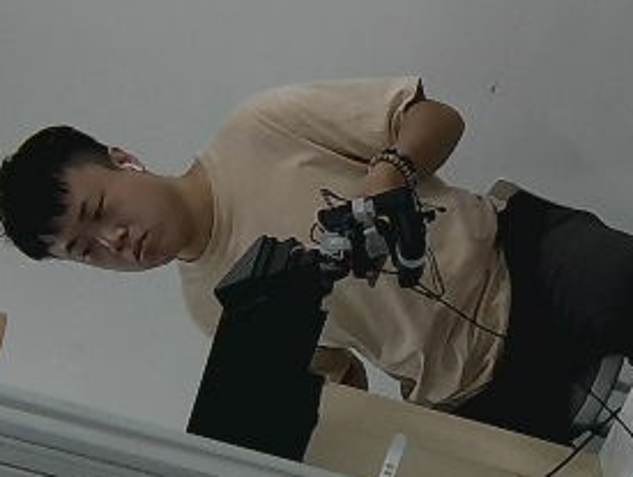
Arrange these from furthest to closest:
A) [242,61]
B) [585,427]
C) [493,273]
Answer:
[242,61], [493,273], [585,427]

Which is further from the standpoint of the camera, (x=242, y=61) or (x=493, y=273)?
(x=242, y=61)

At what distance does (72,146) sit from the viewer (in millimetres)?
1659

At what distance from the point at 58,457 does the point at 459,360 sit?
1.172 m

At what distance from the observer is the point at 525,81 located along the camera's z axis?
243.5cm

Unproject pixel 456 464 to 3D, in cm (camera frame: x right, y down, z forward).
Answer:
(18.0, 29.1, 135.3)

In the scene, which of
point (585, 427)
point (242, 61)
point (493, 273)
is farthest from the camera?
point (242, 61)

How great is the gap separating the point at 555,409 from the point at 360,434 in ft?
1.519

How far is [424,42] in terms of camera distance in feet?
7.939

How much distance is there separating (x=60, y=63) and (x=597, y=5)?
1.220m

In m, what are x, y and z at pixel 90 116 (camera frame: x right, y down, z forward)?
(-0.514, -0.281, 2.563)

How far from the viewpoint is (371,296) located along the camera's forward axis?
1700 millimetres

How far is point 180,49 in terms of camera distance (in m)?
2.481

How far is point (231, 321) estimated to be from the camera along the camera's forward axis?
4.242 ft

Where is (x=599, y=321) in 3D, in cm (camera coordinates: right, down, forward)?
(39.9, 11.7, 146.9)

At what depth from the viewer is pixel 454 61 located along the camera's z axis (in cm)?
243.0

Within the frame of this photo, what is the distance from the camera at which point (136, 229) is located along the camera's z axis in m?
1.649

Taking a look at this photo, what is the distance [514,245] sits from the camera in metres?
1.695

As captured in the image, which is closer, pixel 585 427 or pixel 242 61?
pixel 585 427

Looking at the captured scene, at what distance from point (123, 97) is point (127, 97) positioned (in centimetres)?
1.0

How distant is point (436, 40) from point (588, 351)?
1.074 m

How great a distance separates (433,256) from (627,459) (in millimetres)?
504

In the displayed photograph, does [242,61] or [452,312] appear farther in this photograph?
[242,61]
